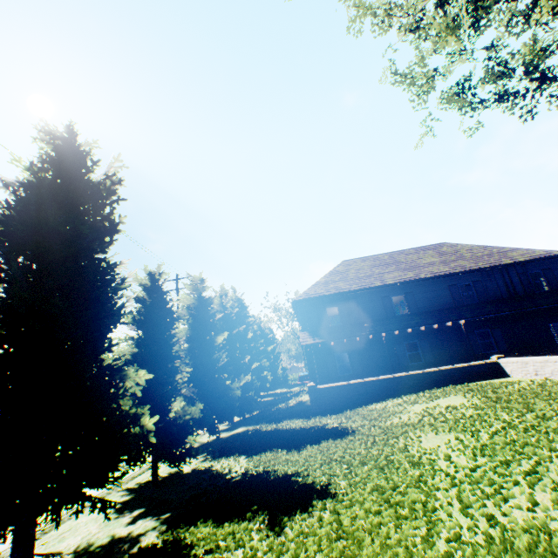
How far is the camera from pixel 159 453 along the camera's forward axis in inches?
415

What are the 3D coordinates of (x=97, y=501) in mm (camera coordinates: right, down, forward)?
(-4164, 5103, 6391)

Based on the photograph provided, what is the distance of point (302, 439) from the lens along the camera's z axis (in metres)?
11.2

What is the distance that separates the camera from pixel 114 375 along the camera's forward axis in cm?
793

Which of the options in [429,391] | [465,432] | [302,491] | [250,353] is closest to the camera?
[302,491]

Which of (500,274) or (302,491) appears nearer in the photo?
(302,491)

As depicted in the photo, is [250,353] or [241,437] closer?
[241,437]

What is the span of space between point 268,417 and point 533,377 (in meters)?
14.3

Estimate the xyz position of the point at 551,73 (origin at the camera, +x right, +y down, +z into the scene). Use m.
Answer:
(10.15, -7.65, 10.39)

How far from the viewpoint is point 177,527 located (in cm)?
696

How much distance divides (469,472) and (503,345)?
61.4 ft

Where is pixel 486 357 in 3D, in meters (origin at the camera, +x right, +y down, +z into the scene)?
(13.94, 5.25, 18.78)

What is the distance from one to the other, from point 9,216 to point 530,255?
29.5 meters

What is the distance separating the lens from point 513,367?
532 inches

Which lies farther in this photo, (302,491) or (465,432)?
(465,432)

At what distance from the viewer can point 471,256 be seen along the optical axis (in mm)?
22953

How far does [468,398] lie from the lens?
35.1 feet

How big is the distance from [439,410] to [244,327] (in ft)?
66.4

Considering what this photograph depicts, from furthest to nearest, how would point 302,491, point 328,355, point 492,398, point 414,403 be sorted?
point 328,355
point 414,403
point 492,398
point 302,491

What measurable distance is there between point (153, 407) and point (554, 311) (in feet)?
85.2

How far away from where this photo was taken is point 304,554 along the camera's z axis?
4.14 m

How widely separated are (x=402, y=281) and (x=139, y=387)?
750 inches

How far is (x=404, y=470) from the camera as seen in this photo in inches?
226
